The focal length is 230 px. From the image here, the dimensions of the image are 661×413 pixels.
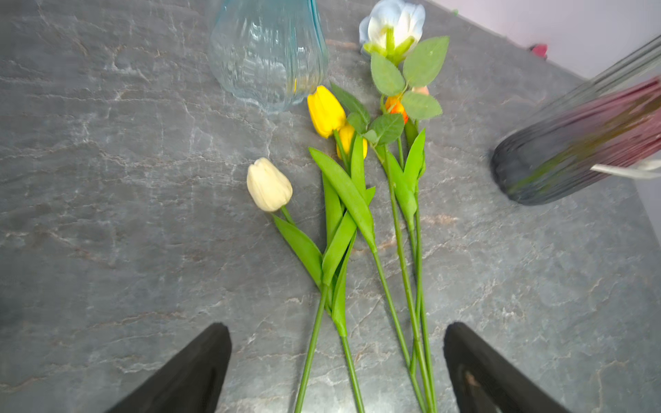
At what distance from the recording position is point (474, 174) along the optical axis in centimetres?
33.5

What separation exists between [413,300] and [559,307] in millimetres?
234

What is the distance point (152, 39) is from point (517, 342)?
0.51 metres

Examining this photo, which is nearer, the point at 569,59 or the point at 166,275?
the point at 166,275

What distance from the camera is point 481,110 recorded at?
38.8 centimetres

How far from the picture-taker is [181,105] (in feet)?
0.74

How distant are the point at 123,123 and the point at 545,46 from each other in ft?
2.62

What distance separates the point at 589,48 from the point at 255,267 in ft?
2.74

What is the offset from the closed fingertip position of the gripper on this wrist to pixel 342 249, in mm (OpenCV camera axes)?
(9, -11, 123)

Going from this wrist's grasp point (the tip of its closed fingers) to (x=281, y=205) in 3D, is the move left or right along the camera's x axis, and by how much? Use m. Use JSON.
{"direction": "left", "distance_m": 0.046}

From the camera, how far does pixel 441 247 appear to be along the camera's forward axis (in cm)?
27.8

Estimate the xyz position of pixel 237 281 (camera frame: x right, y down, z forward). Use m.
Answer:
(-0.082, 0.062, 0.198)

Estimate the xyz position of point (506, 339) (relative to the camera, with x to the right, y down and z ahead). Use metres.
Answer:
(0.202, 0.148, 0.269)

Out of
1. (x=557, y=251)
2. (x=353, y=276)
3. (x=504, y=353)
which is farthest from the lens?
(x=557, y=251)

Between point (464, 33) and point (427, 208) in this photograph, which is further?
point (464, 33)

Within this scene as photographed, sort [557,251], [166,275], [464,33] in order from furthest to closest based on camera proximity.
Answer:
[464,33], [557,251], [166,275]

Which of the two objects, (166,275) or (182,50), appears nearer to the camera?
(166,275)

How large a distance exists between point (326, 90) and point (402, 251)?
17.9cm

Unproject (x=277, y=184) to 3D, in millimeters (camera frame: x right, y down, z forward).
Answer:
(-48, -15, 202)

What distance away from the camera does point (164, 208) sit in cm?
19.6

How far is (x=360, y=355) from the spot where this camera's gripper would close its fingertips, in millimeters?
144

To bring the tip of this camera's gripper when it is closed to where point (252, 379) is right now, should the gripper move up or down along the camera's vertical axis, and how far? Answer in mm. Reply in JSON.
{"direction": "down", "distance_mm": 78}

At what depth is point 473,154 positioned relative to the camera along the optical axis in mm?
348

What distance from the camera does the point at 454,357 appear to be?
8.5 cm

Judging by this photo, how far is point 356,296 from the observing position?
22.8cm

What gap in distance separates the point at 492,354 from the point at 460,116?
1.216ft

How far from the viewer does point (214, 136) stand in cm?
22.8
